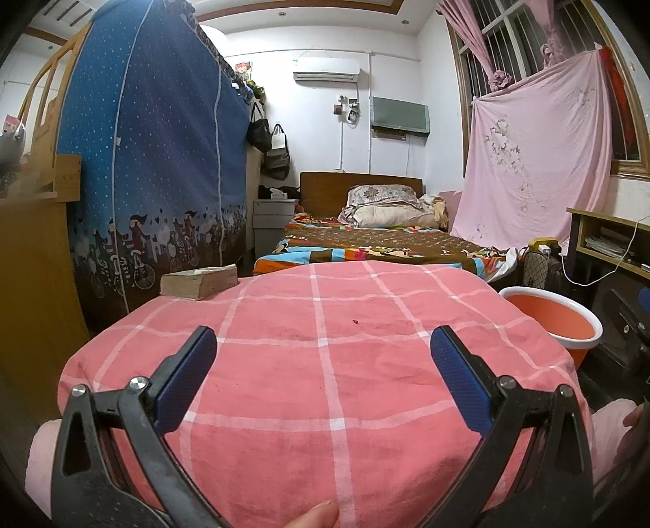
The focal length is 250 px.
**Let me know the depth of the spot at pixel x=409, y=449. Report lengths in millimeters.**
approximately 115 millimeters

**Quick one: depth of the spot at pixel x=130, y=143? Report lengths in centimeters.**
approximately 58.5 centimeters

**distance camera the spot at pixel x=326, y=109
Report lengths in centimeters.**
approximately 260.0 centimeters

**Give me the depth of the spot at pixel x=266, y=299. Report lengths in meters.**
approximately 0.332 meters

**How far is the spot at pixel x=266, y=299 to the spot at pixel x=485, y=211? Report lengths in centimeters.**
approximately 187.4 centimeters

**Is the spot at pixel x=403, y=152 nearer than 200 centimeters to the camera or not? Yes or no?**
no

